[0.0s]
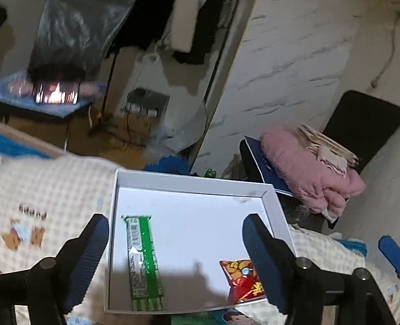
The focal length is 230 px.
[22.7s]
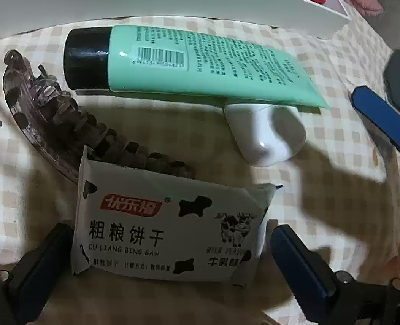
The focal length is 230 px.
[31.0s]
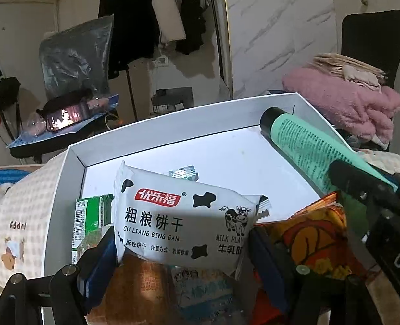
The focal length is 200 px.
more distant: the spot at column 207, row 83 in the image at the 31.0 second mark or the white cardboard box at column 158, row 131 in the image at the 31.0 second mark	the spot at column 207, row 83 in the image at the 31.0 second mark
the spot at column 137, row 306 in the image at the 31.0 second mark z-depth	8 centimetres
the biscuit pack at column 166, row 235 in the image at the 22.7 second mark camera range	8 centimetres
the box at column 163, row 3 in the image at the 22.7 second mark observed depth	11 centimetres
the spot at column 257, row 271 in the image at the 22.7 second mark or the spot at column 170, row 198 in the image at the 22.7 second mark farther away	the spot at column 257, row 271 in the image at the 22.7 second mark
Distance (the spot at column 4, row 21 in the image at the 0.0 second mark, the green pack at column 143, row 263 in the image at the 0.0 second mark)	150 centimetres
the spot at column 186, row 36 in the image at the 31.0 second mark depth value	101 centimetres
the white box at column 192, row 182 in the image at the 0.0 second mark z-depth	34 centimetres
